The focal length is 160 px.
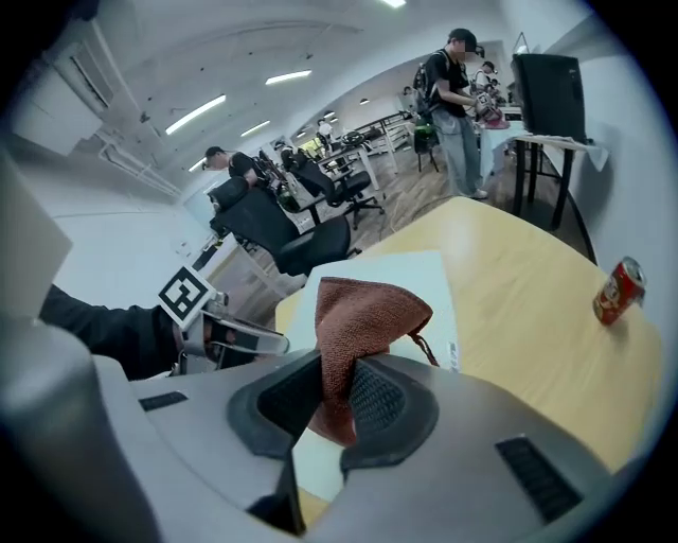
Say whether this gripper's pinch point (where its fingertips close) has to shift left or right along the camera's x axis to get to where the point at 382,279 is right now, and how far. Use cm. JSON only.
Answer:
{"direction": "right", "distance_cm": 7.6}

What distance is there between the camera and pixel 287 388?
64 millimetres

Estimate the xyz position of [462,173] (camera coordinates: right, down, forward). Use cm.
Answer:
(111.5, -84.3, 108.6)

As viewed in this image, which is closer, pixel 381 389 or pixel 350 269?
pixel 381 389

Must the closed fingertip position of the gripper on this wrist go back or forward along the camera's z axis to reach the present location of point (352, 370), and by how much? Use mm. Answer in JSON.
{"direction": "back", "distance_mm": 23}

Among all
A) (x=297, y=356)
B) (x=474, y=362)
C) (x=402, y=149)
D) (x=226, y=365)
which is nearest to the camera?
(x=297, y=356)

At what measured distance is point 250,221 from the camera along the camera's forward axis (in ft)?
3.27

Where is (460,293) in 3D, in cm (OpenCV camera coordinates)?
(20.1, 4.1, 22.2)

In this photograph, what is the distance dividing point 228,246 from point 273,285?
528 mm

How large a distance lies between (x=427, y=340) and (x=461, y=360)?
0.08m

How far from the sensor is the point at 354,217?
1.98 meters

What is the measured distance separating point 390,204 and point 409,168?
53.80 inches

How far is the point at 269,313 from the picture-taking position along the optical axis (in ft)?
5.34

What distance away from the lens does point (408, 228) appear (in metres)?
0.38

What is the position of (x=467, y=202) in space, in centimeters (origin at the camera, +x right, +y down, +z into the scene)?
(35.5, -18.0, 34.6)

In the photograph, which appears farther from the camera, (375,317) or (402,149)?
(402,149)

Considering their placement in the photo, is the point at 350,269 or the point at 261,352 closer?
the point at 261,352

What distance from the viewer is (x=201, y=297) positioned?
165mm

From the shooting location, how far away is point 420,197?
1.76 m

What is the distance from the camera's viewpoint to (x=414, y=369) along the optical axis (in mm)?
67

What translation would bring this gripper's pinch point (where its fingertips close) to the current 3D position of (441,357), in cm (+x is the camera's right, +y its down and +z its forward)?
(11.2, 3.7, 2.5)

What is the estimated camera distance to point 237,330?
0.18 m

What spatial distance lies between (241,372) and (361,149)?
2657 millimetres

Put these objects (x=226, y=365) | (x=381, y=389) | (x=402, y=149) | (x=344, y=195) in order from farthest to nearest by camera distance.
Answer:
(x=402, y=149)
(x=344, y=195)
(x=226, y=365)
(x=381, y=389)

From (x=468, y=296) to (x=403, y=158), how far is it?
160.21 inches

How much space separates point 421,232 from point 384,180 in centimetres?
275.0

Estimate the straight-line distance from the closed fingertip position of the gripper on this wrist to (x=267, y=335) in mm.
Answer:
140
